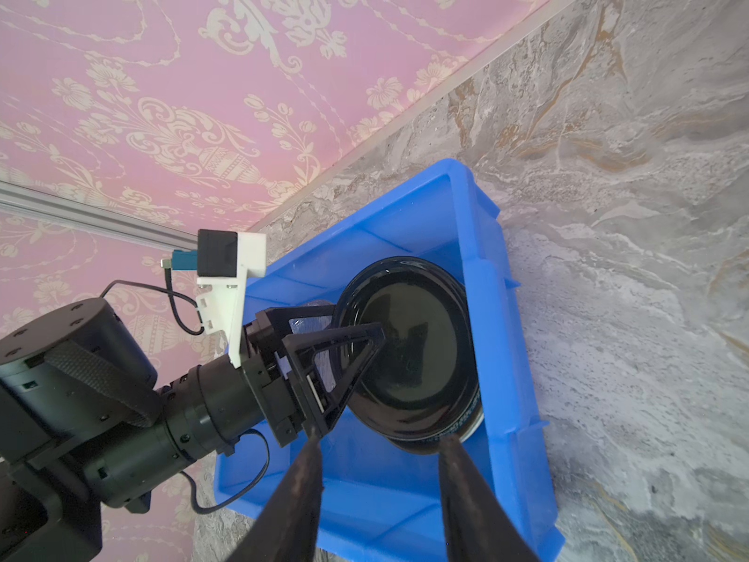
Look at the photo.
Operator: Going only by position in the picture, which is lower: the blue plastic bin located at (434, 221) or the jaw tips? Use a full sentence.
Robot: In the picture, the jaw tips appear lower than the blue plastic bin located at (434, 221).
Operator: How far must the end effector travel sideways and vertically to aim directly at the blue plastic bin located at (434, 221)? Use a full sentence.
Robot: The planar move that aligns the end effector with the blue plastic bin is 1.9 in to the right and 0.1 in up.
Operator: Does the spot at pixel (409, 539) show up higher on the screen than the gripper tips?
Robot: No.
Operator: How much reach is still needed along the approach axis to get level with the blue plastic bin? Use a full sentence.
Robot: Moving straight along its axis, the tool tip reaches the level of the blue plastic bin after 8.3 in.
